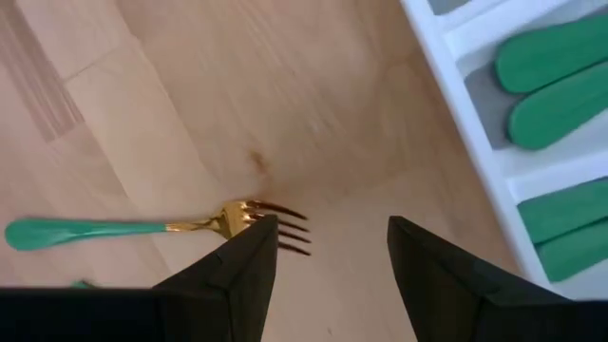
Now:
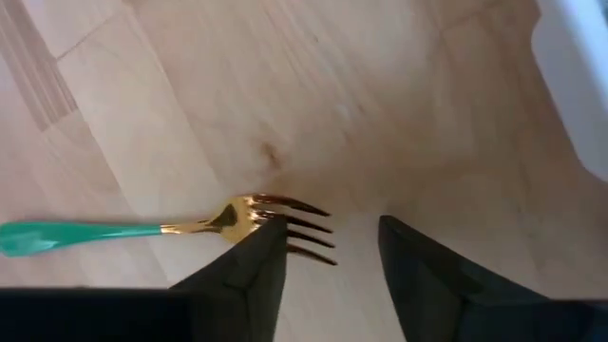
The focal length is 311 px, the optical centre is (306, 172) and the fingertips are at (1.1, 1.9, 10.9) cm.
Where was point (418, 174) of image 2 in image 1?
[371, 178]
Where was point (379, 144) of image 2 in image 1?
[342, 154]
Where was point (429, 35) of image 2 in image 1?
[376, 72]
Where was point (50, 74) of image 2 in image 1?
[58, 93]
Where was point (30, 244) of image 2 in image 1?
[38, 240]
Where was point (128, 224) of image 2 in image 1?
[132, 223]
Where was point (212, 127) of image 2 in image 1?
[208, 139]
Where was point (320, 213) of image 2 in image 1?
[300, 216]
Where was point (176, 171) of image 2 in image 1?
[177, 177]
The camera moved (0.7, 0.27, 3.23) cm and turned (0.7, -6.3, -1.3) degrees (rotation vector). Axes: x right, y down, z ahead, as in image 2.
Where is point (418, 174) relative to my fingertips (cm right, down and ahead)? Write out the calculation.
Same point in image 1: (371, 178)
Lens distortion: small
With the camera's turn undone = (371, 178) rotated by (-0.7, 6.3, 1.3) degrees = (408, 184)
Shift in x = 408 - 418 = -10 px
Pixels from centre = 408 - 306 = 102 px
Depth = (focal length * move right - pixels from centre * move ahead) / shift = (311 * 0.7 - 102 * 3.23) / (-10) = (217.7 - 329.46) / (-10) = -111.76 / (-10) = 11.2 cm
Right of the camera = (x - centre x) * depth / focal length = (418 - 306) * 11.2 / 311 = 4.0 cm
Down from the camera = (y - centre y) * depth / focal length = (174 - 172) * 11.2 / 311 = 0.1 cm
Offset = (right, down, depth) - fingertips = (4.0, 0.1, 11.2) - (1.1, 1.9, 10.9) = (2.9, -1.8, 0.3) cm
Is that point where the fingertips would close? maybe
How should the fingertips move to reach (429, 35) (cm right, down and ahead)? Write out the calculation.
Same point in image 1: (376, 72)
Lens distortion: small
With the camera's turn undone = (376, 72) rotated by (-0.7, 6.3, 1.3) degrees = (415, 75)
Shift in y = 75 - 35 = 40 px
Pixels from centre = 75 - 172 = -97 px
Depth = (focal length * move down - pixels from centre * move ahead) / shift = (311 * 0.27 - (-97) * 3.23) / 40 = (83.97 - (-313.31)) / 40 = 397.28 / 40 = 9.9 cm
Right of the camera = (x - centre x) * depth / focal length = (429 - 306) * 9.9 / 311 = 3.9 cm
Down from the camera = (y - centre y) * depth / focal length = (35 - 172) * 9.9 / 311 = -4.4 cm
Offset = (right, down, depth) - fingertips = (3.9, -4.4, 9.9) - (1.1, 1.9, 10.9) = (2.8, -6.3, -1.0) cm
Is that point where the fingertips would close? no
